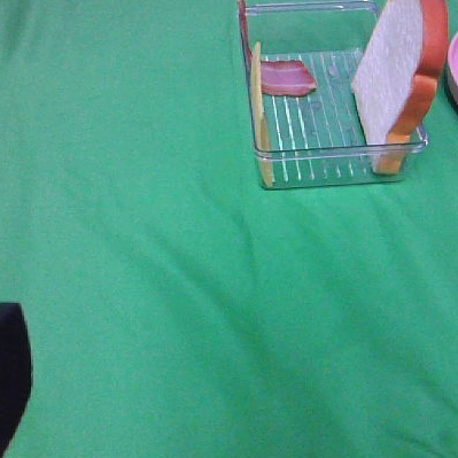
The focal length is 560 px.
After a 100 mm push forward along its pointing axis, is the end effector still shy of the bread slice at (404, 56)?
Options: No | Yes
Yes
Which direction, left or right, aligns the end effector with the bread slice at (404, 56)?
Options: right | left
right
